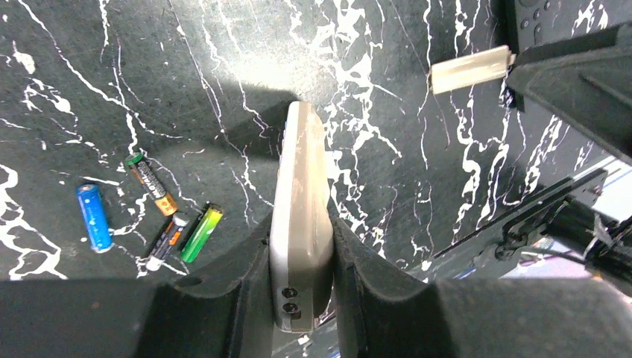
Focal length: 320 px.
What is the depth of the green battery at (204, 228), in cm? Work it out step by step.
Physical span ≈ 4.5 cm
Opposite edges: (184, 261), (218, 207)
Apparent span = sqrt((218 - 184)^2 + (261 - 207)^2) = 64 px
Depth = focal length * physical span / apparent span = 320 * 4.5 / 64 = 22.5 cm
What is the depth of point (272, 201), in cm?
24.0
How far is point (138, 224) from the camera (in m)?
0.203
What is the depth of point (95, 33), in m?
0.150
